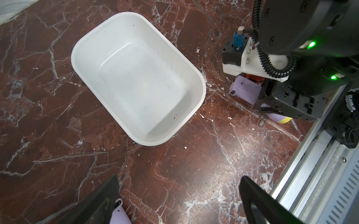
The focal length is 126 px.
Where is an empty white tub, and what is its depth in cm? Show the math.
Pixel: (81, 48)
Edges: (104, 106), (175, 47)
Apparent size = sqrt((175 - 104)^2 + (106 - 47)^2) = 92 px
Actual size: about 16.8 cm
Distance from the camera = focal length * actual size / apparent size = 126 * 16.8 / 92 = 23.0 cm
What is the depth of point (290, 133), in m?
0.282
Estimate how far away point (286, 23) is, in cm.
9.2
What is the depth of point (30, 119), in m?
0.267
